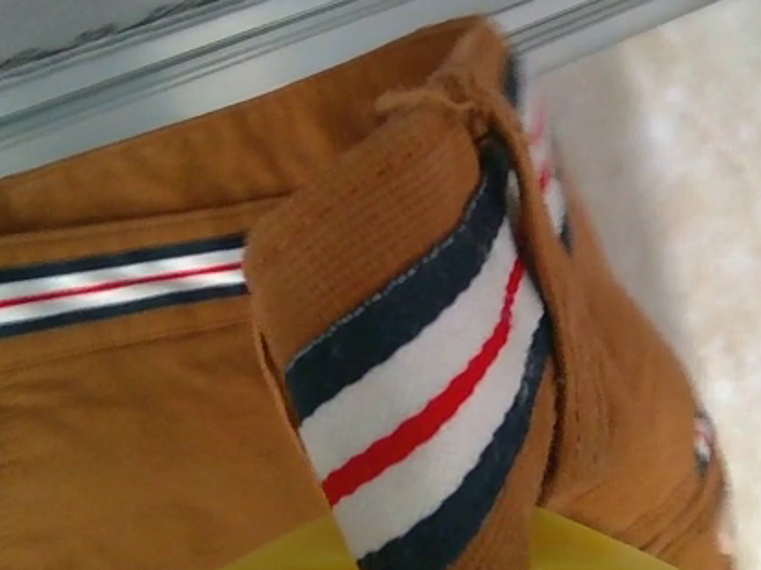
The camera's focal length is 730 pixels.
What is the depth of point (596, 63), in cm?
29.4
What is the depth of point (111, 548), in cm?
21.9
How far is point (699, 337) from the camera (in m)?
0.320
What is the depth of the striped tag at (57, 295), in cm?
21.5
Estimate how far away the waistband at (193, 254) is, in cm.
22.5
